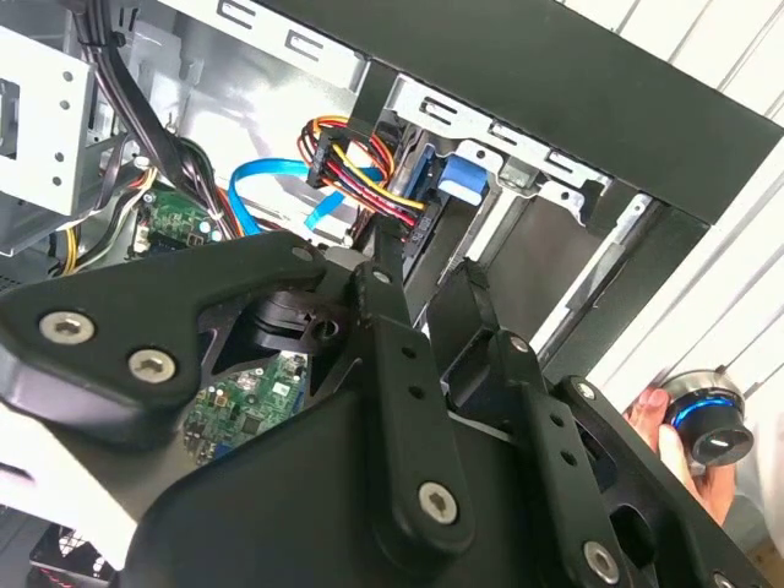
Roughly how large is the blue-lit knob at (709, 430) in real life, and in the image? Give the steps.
True size ≈ 7.6 cm
Endpoints: (694, 371), (718, 464)
Apparent size = √((718 - 694)² + (464 - 371)²) = 96 px
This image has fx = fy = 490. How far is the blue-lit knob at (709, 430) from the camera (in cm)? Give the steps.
Depth = focal length × true size / apparent size = 490 × 7.6 / 96 = 38.8 cm
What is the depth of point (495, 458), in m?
0.085
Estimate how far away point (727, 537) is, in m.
0.085
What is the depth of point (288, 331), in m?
0.111
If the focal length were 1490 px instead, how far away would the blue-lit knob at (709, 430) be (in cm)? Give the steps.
Depth = focal length × true size / apparent size = 1490 × 7.6 / 96 = 118.0 cm
